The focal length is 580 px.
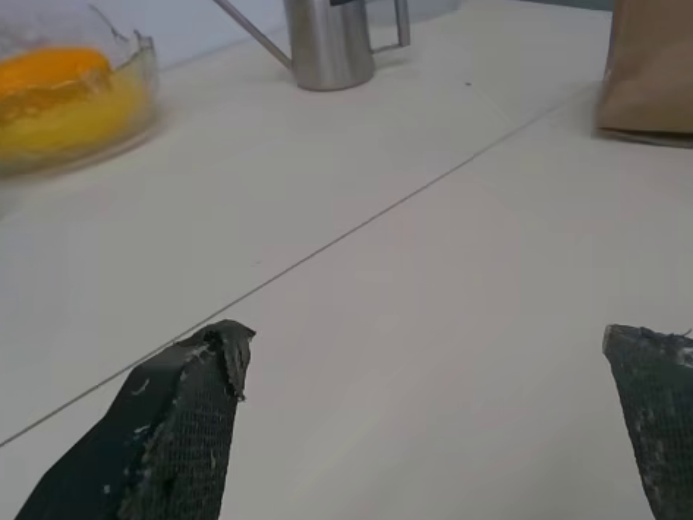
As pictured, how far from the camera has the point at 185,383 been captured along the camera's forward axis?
0.07 m

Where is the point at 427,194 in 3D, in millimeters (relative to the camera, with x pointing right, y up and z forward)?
(49, 39, 351)

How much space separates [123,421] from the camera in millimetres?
68

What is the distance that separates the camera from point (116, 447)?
64mm

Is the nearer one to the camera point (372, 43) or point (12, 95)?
point (12, 95)

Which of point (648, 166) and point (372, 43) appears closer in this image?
point (648, 166)

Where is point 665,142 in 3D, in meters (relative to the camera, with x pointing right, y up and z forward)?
(0.207, 0.076, 0.364)

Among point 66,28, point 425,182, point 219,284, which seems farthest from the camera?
point 66,28

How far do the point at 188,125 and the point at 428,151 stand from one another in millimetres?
217

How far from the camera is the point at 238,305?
11.28 inches

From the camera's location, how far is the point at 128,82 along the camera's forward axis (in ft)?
1.55

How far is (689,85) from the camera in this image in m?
0.34

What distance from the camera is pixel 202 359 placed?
3.31 inches

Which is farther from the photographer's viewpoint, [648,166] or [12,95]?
[12,95]

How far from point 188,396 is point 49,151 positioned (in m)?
0.44

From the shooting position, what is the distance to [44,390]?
0.840ft

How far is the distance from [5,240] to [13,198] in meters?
0.06

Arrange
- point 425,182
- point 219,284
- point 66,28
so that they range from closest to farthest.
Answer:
point 219,284 < point 425,182 < point 66,28

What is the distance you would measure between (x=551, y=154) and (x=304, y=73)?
249 mm

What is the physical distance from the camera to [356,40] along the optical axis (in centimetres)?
51.0

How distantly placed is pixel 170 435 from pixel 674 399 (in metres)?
0.07

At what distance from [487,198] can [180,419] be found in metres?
0.29

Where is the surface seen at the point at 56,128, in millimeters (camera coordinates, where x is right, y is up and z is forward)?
(-216, 98, 445)
